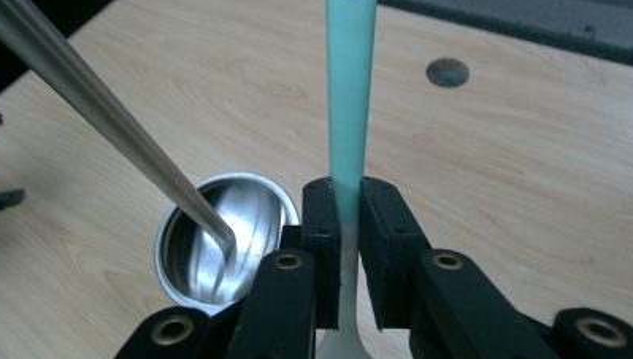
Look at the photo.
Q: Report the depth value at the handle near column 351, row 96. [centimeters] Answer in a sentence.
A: The camera is separated from the handle near column 351, row 96 by 8 cm.
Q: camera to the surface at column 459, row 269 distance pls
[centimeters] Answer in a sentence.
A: From where the picture was taken, the surface at column 459, row 269 is about 7 cm away.
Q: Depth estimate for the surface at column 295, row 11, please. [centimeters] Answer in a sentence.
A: Looking through the camera, the surface at column 295, row 11 is about 50 cm away.
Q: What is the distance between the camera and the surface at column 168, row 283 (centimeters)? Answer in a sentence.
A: Measured from the camera, the surface at column 168, row 283 is 32 cm away.
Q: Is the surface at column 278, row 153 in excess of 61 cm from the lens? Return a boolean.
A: False
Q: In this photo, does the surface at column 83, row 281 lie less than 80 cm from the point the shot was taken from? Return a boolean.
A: True
